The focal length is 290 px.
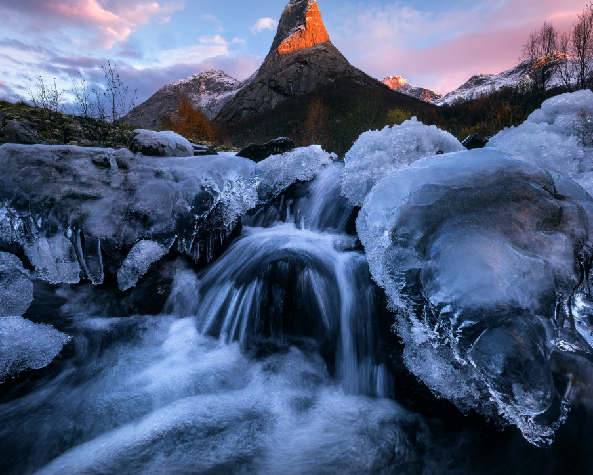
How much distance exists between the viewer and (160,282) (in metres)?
3.69

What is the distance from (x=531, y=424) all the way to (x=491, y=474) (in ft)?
1.59

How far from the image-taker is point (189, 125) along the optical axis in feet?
71.5

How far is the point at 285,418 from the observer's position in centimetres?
223

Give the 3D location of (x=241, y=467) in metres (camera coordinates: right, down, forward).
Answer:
(-0.34, 1.43, 1.86)

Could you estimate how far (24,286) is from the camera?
9.86ft

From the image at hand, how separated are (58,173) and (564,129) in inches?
225

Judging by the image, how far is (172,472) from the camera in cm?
181

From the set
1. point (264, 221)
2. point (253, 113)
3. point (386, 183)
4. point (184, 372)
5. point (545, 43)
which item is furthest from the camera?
point (253, 113)

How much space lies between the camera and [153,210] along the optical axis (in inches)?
142

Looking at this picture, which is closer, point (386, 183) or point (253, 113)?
point (386, 183)

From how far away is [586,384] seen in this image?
192cm

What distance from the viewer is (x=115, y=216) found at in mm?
3548

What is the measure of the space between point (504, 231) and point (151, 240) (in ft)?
11.8

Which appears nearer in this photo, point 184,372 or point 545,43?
point 184,372

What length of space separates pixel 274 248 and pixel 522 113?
821 inches

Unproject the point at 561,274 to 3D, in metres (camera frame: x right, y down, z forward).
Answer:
(1.51, 0.21, 1.63)

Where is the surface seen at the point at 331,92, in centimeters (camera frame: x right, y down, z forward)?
(716, -2939, 5773)

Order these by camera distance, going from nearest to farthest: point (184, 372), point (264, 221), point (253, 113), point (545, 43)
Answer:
point (184, 372)
point (264, 221)
point (545, 43)
point (253, 113)

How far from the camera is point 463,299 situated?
1511mm

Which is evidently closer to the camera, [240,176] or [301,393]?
[301,393]

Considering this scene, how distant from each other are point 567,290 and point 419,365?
106 cm

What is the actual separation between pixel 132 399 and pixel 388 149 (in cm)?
390
